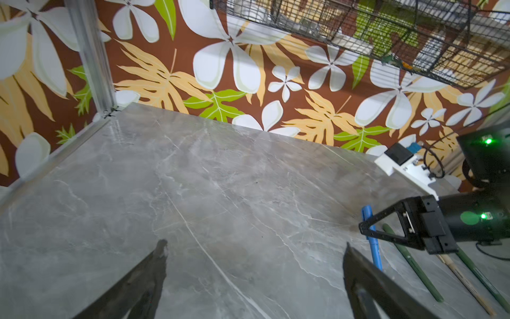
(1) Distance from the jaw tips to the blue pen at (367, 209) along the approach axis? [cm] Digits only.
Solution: 17.3
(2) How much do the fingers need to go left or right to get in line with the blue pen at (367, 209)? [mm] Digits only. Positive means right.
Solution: 195
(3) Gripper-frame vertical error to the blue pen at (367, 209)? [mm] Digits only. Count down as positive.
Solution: 125
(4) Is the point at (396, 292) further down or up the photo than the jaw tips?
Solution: down
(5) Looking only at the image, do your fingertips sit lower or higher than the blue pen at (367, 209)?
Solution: lower
